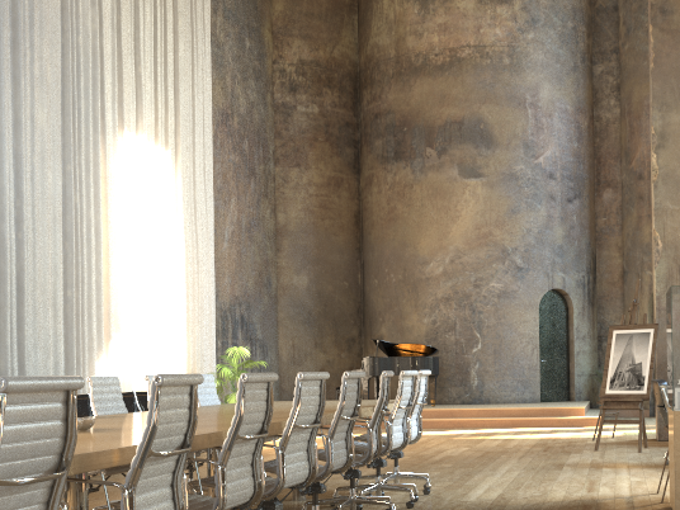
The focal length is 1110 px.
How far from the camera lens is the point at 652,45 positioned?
15125 mm

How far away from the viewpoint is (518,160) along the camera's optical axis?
871 inches

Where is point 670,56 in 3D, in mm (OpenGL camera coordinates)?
(4462, 2680, -15047)

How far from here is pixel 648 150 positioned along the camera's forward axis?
22198mm

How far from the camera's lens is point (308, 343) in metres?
23.2

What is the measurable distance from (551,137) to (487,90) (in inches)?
62.5

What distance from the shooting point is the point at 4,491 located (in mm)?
3049

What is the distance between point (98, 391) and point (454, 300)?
14.8 m

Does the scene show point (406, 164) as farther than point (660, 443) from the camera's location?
Yes

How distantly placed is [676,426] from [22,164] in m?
8.74

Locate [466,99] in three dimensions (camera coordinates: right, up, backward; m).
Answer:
(2.50, 3.05, -22.28)

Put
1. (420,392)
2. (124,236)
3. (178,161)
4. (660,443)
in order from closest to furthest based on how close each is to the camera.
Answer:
1. (420,392)
2. (660,443)
3. (124,236)
4. (178,161)

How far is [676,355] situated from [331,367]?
1274 inches

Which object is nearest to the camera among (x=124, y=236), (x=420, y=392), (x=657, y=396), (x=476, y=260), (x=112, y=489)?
(x=420, y=392)

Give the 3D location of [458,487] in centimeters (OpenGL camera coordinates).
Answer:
(102, -200, -942)

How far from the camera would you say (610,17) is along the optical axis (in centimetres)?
2370

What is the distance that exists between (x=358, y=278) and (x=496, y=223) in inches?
145

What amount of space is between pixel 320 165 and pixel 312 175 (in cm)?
29

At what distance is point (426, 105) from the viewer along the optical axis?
2257 cm

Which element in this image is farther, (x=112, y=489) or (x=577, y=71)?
(x=577, y=71)

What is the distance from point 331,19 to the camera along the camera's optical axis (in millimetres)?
24273

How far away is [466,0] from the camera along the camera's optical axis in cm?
2247

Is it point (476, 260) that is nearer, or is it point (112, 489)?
point (112, 489)
